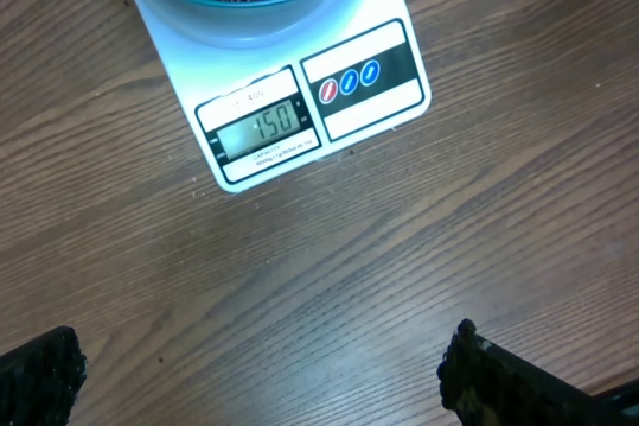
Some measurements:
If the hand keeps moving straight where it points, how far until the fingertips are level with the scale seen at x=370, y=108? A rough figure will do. Estimated 19 centimetres.
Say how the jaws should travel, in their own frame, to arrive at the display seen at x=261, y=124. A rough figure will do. 1 centimetre left, 1 centimetre up and 18 centimetres forward.
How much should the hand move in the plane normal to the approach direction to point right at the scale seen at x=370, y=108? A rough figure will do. In the tool frame, pointing the fingers straight at the scale seen at x=370, y=108 calls for a shift of 7 centimetres right and 2 centimetres up.
